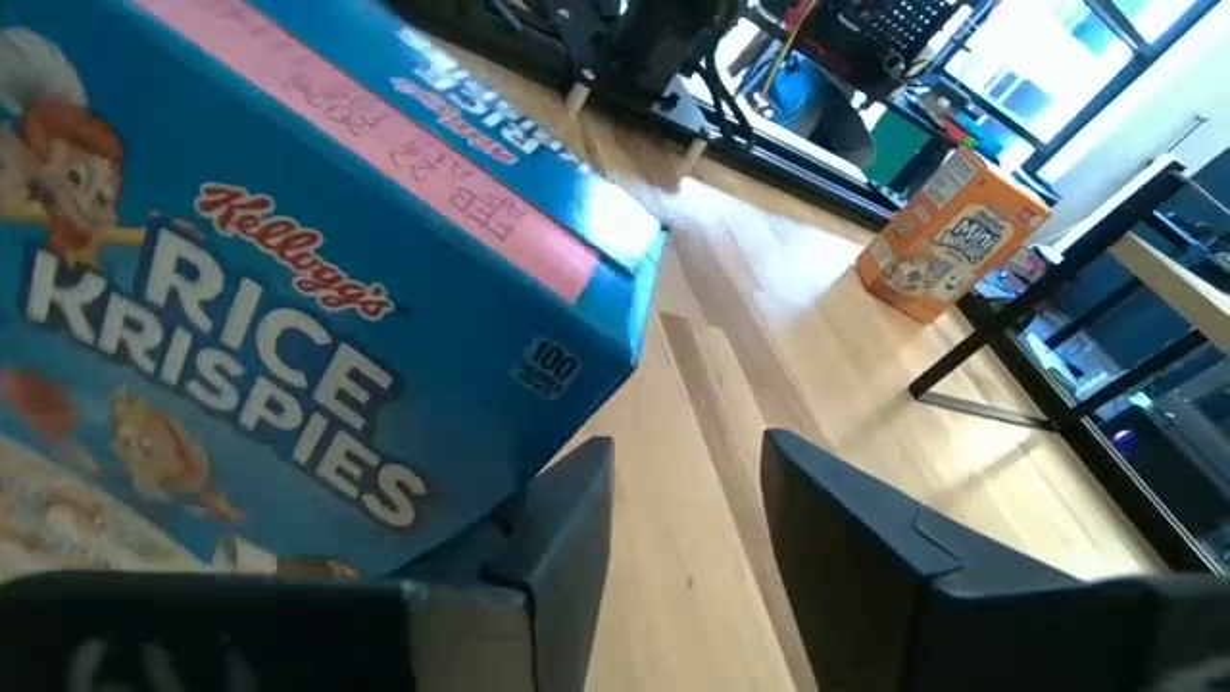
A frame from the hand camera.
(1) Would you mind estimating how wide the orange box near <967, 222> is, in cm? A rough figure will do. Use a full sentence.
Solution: From the image, the width of the orange box near <967, 222> is estimated at 8 centimeters.
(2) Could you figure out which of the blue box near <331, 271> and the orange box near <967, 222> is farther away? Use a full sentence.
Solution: Of the blue box near <331, 271> and the orange box near <967, 222>, the more distant from the viewpoint is the orange box.
